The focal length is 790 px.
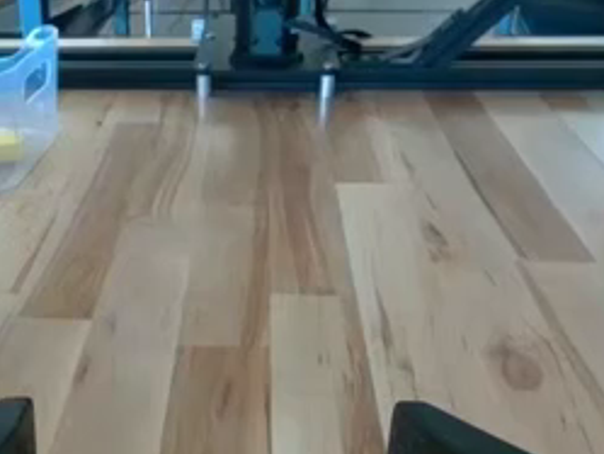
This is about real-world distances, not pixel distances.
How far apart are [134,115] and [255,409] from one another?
37.7 centimetres

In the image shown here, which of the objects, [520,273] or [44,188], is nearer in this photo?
[520,273]

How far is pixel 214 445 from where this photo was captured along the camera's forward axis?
300mm

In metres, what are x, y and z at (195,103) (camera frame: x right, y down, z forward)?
(-0.092, -0.103, 0.668)

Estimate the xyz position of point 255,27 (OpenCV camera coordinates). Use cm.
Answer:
(-4.3, -17.0, 69.7)

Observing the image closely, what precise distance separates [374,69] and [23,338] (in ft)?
1.456

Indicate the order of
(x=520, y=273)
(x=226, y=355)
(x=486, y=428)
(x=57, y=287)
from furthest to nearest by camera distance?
(x=520, y=273) → (x=57, y=287) → (x=226, y=355) → (x=486, y=428)

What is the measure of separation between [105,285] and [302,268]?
10.6 centimetres

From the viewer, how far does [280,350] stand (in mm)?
362

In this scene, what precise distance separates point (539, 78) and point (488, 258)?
12.83 inches

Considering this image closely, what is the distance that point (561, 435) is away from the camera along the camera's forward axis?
32.3 centimetres

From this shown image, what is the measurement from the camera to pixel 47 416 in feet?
1.005

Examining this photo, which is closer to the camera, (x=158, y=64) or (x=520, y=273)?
(x=520, y=273)

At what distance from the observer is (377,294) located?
16.17 inches

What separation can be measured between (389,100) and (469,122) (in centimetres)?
7.2

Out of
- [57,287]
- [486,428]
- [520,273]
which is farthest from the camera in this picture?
[520,273]

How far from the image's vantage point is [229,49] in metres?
0.735

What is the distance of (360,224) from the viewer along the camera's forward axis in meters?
0.482

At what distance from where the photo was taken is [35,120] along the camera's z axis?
53.9cm

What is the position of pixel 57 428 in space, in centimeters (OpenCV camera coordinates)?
(-9.9, 8.1, 30.1)

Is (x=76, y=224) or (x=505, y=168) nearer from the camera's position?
(x=76, y=224)

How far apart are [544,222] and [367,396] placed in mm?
209

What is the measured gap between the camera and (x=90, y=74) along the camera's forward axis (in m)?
0.705
